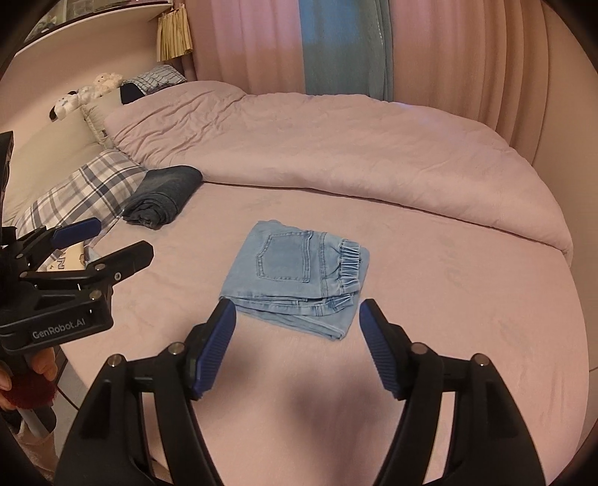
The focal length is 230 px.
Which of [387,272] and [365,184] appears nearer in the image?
[387,272]

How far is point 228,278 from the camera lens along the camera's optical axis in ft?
1.344

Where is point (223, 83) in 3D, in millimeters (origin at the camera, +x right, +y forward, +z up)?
(-452, 1045, 929)

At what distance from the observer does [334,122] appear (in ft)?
2.447

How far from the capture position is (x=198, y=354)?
79 millimetres

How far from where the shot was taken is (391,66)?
2.602 ft

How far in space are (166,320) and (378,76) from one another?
47.40 inches

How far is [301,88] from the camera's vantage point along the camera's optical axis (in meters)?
1.082

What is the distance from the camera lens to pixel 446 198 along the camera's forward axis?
1.478 ft

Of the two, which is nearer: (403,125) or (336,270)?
(336,270)

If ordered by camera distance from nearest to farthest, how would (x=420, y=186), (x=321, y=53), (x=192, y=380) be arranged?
(x=192, y=380) < (x=420, y=186) < (x=321, y=53)

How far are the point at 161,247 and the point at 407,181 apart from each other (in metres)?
0.604

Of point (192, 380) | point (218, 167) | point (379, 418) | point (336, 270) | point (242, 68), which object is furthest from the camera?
point (242, 68)

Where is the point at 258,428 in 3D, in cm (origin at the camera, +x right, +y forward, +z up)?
(-5.9, 23.7, -24.7)

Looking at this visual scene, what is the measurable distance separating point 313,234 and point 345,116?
0.608 m

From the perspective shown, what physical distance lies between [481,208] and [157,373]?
610 mm

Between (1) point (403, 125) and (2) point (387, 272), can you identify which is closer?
(2) point (387, 272)

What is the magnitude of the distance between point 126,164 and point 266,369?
2.824 ft

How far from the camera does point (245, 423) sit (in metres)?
0.241

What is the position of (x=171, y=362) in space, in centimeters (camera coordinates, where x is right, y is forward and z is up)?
(-5.2, 7.3, -4.6)

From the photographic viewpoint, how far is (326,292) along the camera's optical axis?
370 millimetres

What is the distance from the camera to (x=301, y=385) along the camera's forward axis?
0.280 m

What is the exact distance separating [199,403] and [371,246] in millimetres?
412
